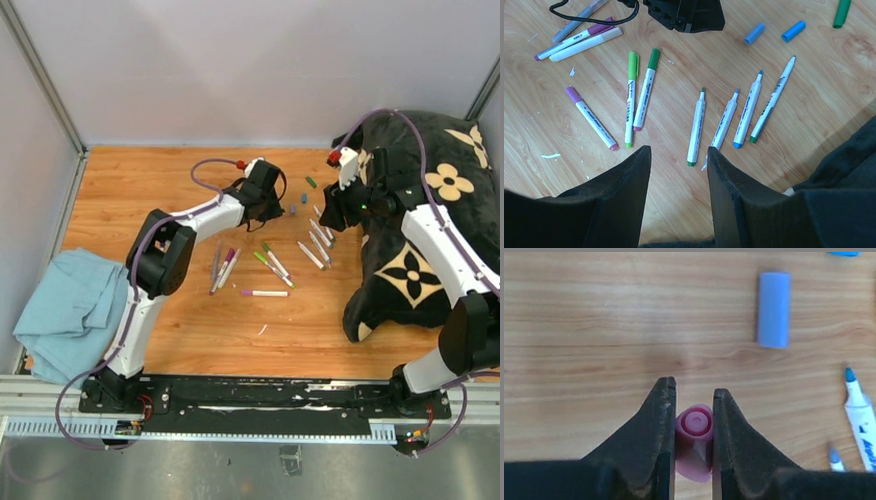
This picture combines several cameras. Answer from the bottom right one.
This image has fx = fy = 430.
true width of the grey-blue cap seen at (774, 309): 1.3 cm
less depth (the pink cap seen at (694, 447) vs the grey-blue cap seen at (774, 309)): The pink cap
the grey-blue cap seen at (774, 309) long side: 3.1 cm
